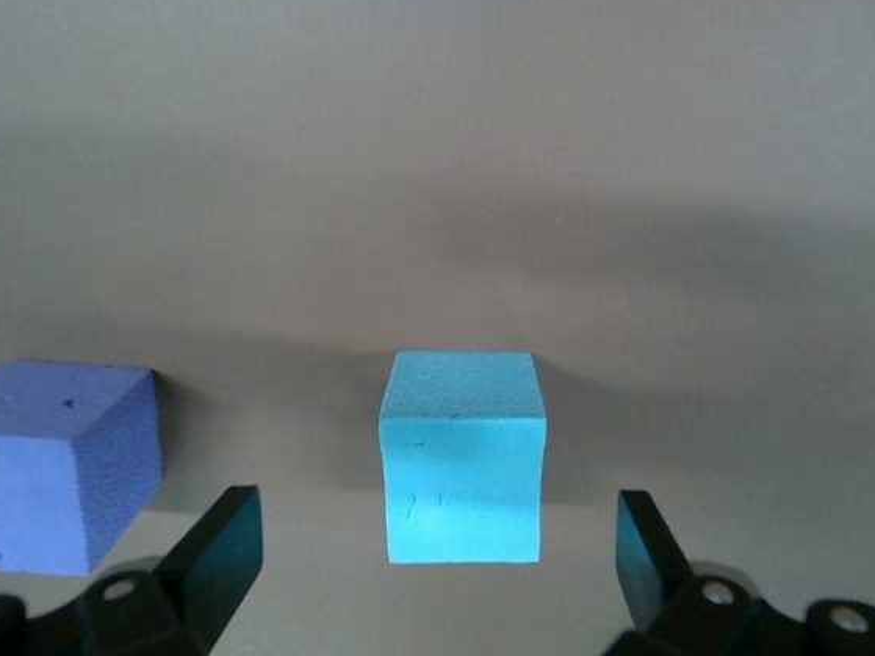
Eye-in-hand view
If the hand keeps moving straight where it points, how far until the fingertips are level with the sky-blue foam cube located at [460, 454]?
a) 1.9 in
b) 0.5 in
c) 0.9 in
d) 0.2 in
a) 1.9 in
